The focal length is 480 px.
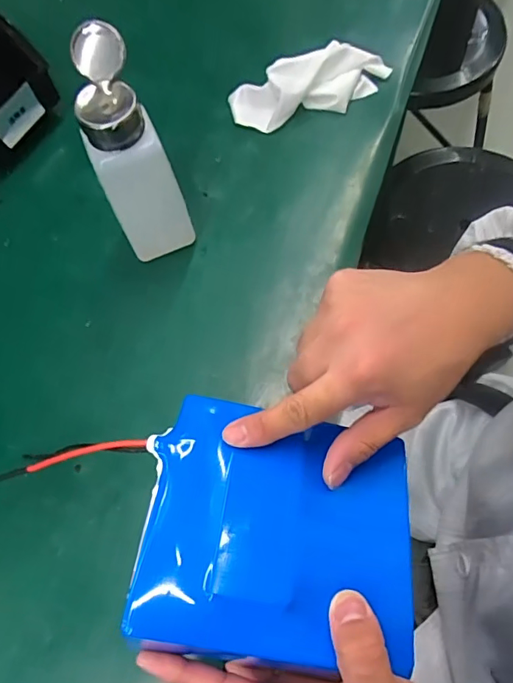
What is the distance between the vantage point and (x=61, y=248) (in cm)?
44.2

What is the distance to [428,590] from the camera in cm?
41.4

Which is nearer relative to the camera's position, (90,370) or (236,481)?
(236,481)

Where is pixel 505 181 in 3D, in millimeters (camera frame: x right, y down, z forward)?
(385, -238, 756)

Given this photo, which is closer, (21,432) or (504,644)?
(504,644)

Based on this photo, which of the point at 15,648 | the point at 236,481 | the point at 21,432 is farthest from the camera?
the point at 21,432

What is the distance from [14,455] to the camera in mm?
363

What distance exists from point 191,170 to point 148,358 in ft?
0.615

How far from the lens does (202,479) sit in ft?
0.844

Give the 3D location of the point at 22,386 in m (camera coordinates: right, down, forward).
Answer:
(-0.185, 0.039, 0.386)

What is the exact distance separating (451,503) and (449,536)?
0.033 meters

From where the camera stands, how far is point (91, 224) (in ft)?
1.477

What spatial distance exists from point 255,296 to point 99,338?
0.133m

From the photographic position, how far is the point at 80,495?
34.4cm

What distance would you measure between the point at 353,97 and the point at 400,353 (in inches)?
13.25

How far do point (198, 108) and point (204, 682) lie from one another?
483 mm

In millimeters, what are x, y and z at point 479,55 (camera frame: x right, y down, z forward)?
(369, -460, 845)

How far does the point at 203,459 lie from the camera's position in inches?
10.35

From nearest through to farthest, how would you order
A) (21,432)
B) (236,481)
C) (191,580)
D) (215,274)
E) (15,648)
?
1. (191,580)
2. (236,481)
3. (15,648)
4. (21,432)
5. (215,274)

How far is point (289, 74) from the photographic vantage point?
46.1 centimetres

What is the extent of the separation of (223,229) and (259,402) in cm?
16.5

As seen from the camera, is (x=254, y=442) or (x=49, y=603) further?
(x=49, y=603)

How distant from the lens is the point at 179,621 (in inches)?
8.43
